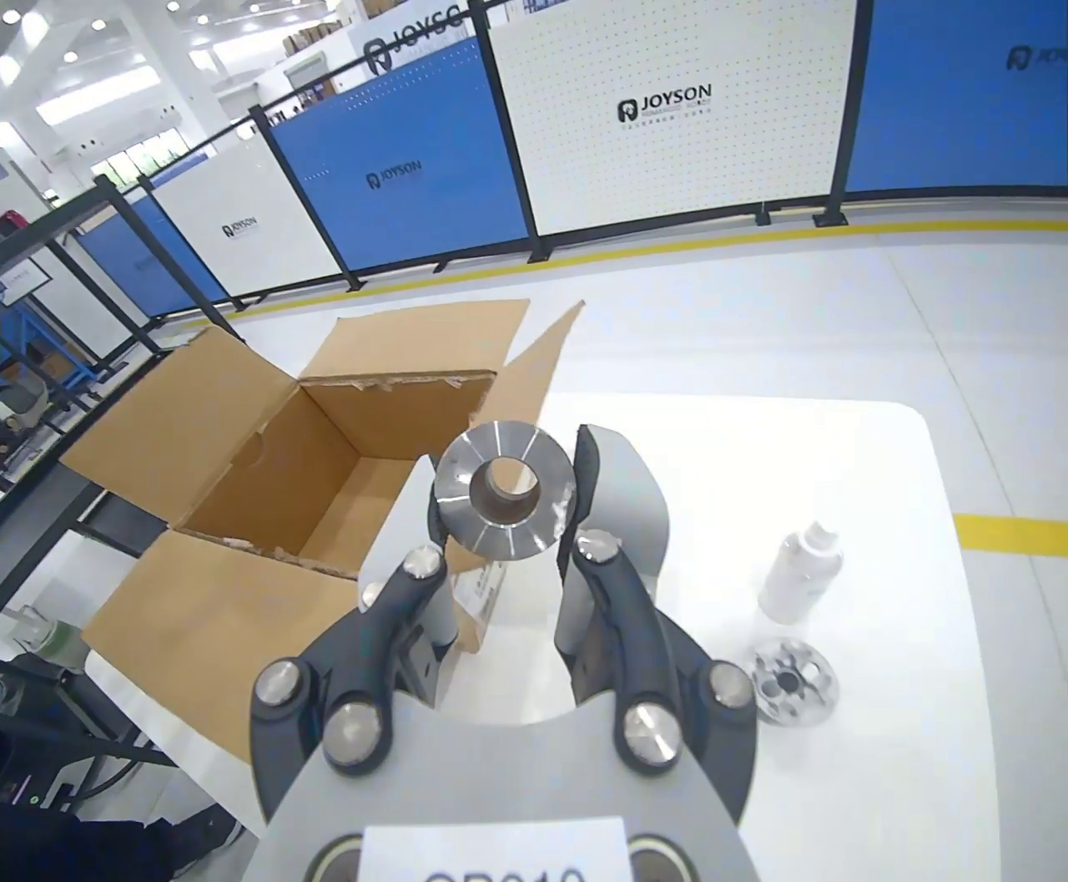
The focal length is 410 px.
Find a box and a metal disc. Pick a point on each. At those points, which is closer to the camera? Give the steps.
Box: pixel (276, 479), depth ~ 50.4 cm
Metal disc: pixel (495, 522), depth ~ 10.7 cm
Depths: 10.7 < 50.4
Answer: metal disc
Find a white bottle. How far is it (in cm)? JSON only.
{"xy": [806, 565], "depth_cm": 26.7}
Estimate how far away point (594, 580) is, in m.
0.081
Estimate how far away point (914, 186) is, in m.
1.699
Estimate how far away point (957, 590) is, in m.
0.301
